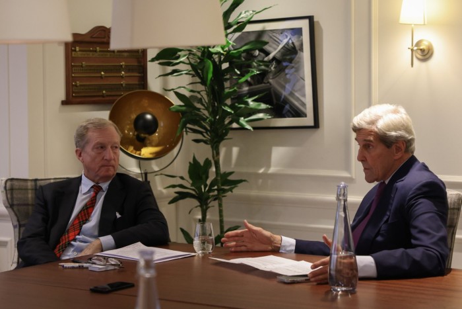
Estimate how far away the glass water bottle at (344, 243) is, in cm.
220.1
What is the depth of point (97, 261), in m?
2.73
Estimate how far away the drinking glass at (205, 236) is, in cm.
289.3
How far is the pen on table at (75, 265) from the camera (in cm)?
271.9
